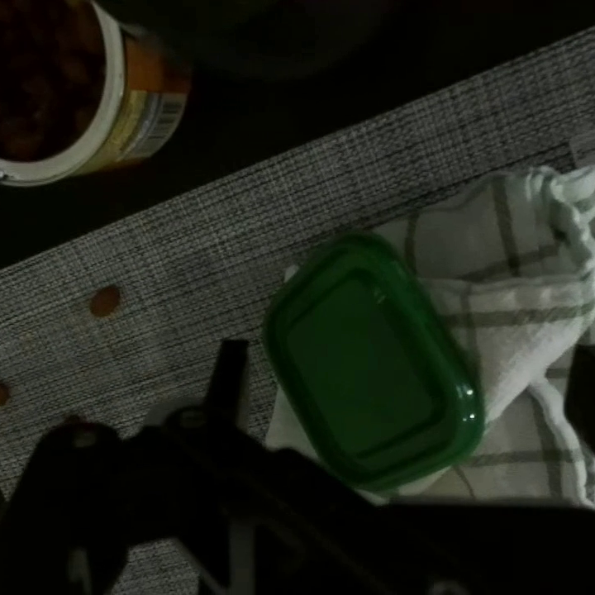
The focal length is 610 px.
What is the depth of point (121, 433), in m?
0.308
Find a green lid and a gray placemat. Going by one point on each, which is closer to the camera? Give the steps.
Green lid: at (367, 360), depth ≈ 21.7 cm
Gray placemat: at (194, 257), depth ≈ 27.2 cm
Comparison: 21.7 < 27.2
Answer: green lid
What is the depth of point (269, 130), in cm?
24.9
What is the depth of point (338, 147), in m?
0.245
